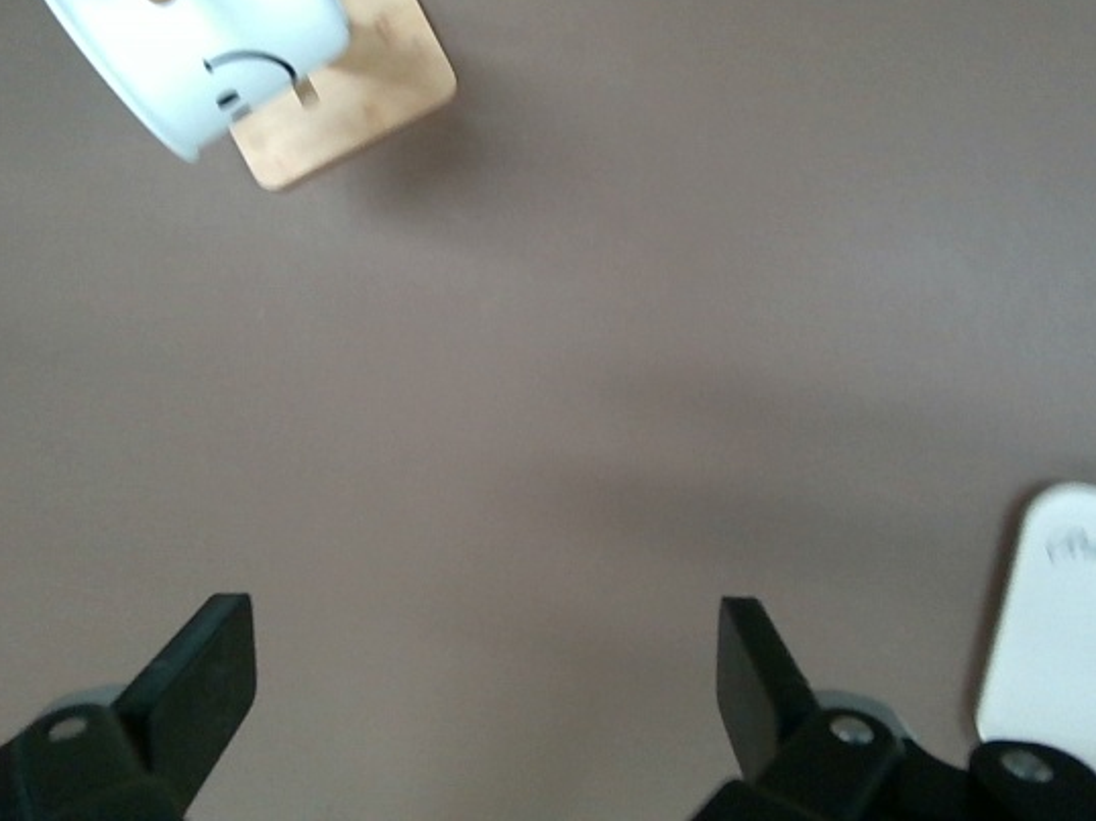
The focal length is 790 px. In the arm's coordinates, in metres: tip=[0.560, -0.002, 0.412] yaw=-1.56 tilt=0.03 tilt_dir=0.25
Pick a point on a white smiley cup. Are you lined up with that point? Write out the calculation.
White smiley cup: at (251, 21)
Where the gripper would land: (527, 390)
Error right in the picture ≈ -0.093 m
Error up in the picture ≈ 0.175 m
Picture right, in the arm's axes = (cos(yaw), sin(yaw)) = (cos(-1.56), sin(-1.56)) = (0.011, -1.000)
Picture up, in the arm's axes = (-sin(yaw), cos(yaw)) = (1.000, 0.011)
Move = error right × picture right + error up × picture up = -0.093 × (0.011, -1.000) + 0.175 × (1.000, 0.011) = (0.174, 0.095) m
Goal = tip + move = (0.560, -0.002) + (0.174, 0.095) = (0.734, 0.093) m
Length of the move = √(0.174² + 0.095²) = 0.198 m
Lined up (within 0.02 m)? 0.198 ≥ 0.02, so no
